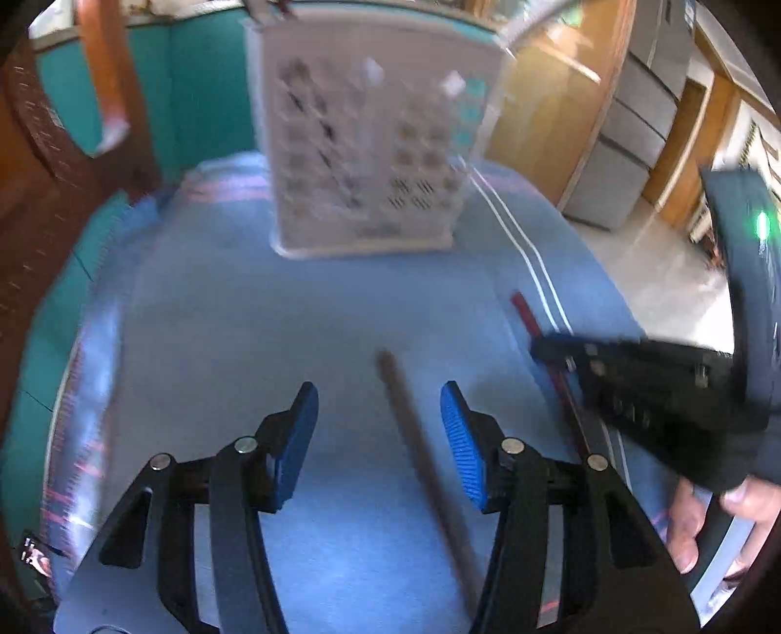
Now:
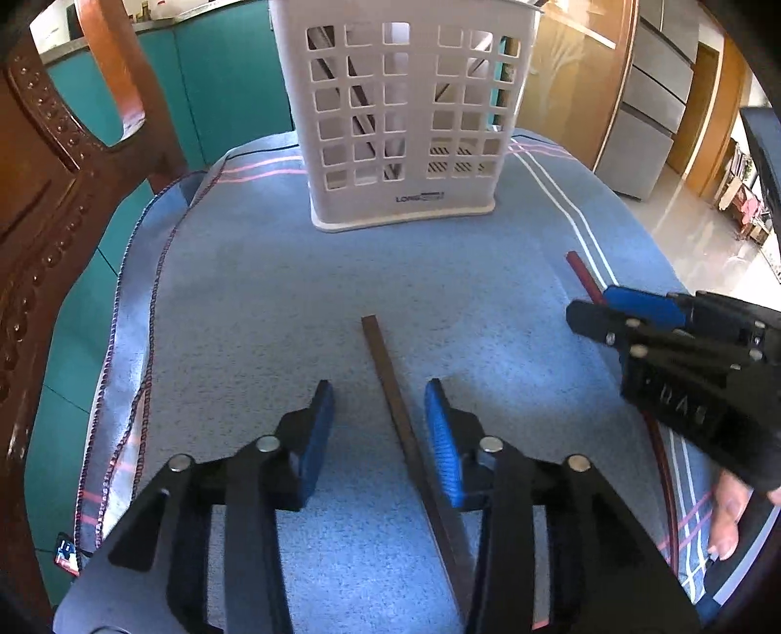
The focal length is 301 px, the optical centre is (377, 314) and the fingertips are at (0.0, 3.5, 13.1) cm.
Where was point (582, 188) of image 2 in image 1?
[543, 227]
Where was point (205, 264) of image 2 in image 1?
[173, 280]
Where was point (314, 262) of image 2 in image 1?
[276, 285]
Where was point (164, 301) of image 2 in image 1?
[133, 313]
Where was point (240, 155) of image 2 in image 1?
[212, 171]
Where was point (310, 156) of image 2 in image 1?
[275, 188]
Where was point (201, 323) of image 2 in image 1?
[167, 336]
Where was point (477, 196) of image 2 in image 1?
[435, 232]
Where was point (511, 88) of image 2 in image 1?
[476, 129]
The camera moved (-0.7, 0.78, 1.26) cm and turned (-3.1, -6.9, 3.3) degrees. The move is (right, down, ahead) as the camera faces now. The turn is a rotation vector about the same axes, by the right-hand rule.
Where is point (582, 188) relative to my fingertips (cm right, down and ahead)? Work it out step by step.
Same point in image 1: (543, 227)
Lens distortion: too large to triangulate
Depth by eye ≈ 21.0 cm
Right of the camera ≈ 18.8 cm
Down from the camera ≈ -11.5 cm
Offset = (right, down, depth) - fingertips = (18.8, -11.5, 21.0) - (0.0, 3.5, 13.1) = (18.8, -15.0, 7.9) cm
Between the fingers? no
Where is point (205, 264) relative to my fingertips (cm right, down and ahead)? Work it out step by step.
Same point in image 1: (173, 280)
Lens distortion: too large to triangulate
Depth by eye ≈ 16.2 cm
Right of the camera ≈ -10.6 cm
Down from the camera ≈ -3.1 cm
Offset = (right, down, depth) - fingertips = (-10.6, -3.1, 16.2) - (0.0, 3.5, 13.1) = (-10.6, -6.6, 3.1) cm
Between the fingers? no
